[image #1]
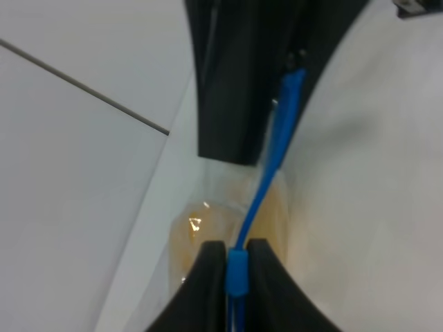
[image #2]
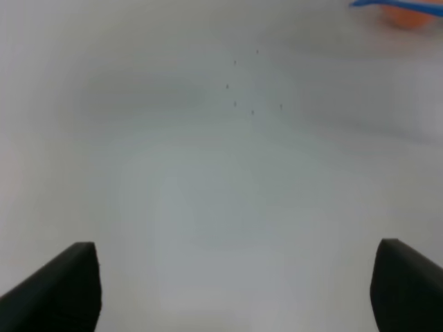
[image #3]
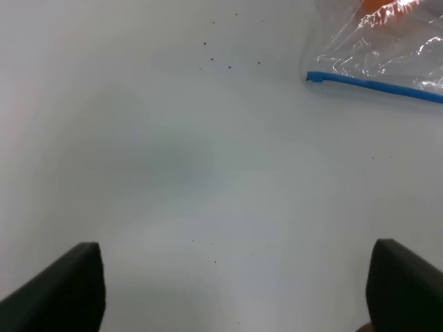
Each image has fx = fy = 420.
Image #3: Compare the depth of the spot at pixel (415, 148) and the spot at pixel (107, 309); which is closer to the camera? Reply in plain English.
Looking at the spot at pixel (415, 148) and the spot at pixel (107, 309), the camera sits closer to the spot at pixel (107, 309).
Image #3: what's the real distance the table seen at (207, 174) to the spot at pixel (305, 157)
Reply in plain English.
Measured point to point, the table seen at (207, 174) and the spot at pixel (305, 157) are 4.1 inches apart.
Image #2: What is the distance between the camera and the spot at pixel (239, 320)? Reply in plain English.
Relative to the camera, the spot at pixel (239, 320) sits at a depth of 16.1 inches.
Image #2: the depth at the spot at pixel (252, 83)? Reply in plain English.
The distance between the lens and the spot at pixel (252, 83) is 19.2 inches.
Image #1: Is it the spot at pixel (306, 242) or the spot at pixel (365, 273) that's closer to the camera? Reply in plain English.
In the comparison between the spot at pixel (306, 242) and the spot at pixel (365, 273), the closer to the camera is the spot at pixel (365, 273).
